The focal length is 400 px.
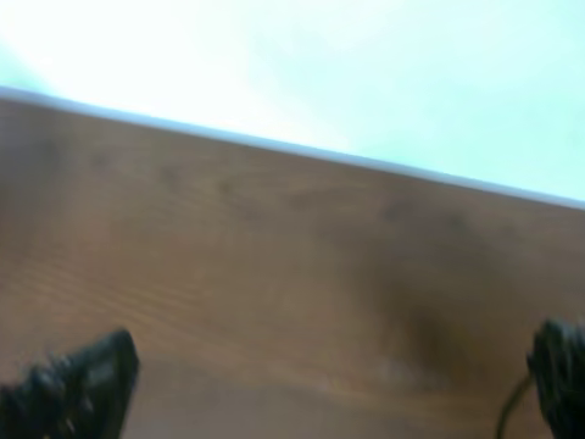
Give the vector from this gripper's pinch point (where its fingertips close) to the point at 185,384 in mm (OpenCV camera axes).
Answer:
(-117, 137, 326)

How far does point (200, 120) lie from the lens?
655mm

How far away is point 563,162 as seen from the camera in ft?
1.697

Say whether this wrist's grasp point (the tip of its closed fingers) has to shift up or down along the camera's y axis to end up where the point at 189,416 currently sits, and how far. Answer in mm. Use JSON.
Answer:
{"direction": "down", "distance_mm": 162}

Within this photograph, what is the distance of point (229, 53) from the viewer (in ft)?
1.768

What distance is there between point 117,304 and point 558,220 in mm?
603

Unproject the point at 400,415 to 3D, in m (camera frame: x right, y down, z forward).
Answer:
(0.111, 0.201, 0.397)

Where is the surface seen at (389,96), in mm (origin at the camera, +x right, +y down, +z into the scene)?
(130, -164, 518)

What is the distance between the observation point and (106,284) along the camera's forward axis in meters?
0.491

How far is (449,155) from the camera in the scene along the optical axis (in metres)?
0.565

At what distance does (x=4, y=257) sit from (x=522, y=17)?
66.4 centimetres

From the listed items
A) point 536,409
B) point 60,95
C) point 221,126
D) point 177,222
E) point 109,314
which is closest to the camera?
point 536,409

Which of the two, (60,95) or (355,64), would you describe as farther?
(60,95)

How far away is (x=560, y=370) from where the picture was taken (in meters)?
0.079

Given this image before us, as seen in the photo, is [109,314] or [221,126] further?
[221,126]

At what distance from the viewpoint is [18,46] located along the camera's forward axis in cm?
64.4

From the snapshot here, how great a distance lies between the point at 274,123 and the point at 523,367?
46.5cm

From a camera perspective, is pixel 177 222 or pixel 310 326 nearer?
pixel 310 326

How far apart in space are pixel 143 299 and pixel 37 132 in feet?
1.208

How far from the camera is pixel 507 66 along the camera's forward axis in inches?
17.35

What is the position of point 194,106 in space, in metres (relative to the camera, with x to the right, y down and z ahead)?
(-0.153, -0.178, 0.634)

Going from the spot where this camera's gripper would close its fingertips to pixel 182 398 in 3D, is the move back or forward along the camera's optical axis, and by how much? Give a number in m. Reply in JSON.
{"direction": "forward", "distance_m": 0.318}

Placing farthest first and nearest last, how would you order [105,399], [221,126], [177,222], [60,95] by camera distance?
1. [60,95]
2. [221,126]
3. [177,222]
4. [105,399]

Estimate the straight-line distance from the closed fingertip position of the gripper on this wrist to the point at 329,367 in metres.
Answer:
0.357

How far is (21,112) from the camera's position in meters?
0.680

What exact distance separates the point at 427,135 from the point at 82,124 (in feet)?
1.782

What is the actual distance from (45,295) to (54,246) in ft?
0.227
